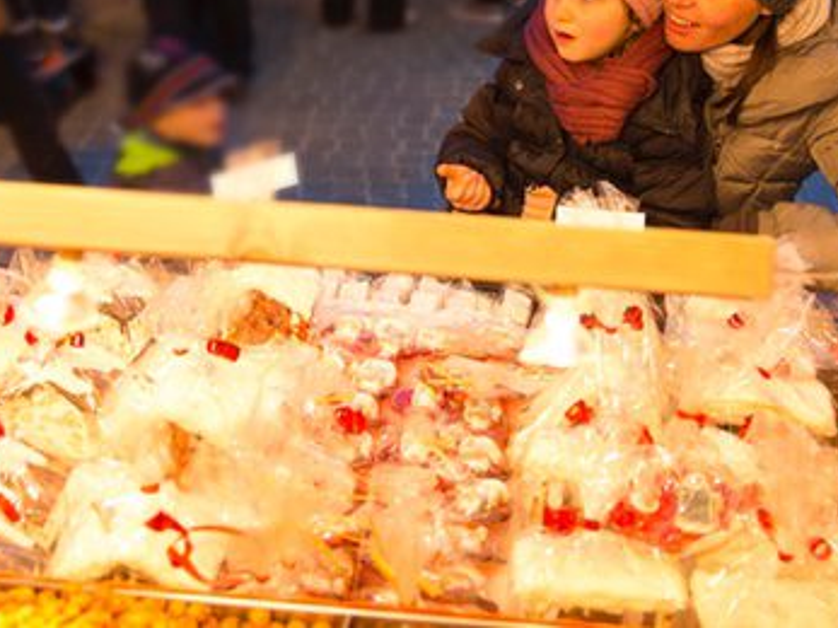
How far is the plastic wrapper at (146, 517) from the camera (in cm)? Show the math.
Edges: (48, 538), (227, 538)
Actual size ≈ 27.3 cm
Size in pixels = 227 - 48 = 179 px
Focal length ≈ 1300 px
Distance = focal length × actual size / size in pixels = 1300 × 27.3 / 179 = 198.3 cm
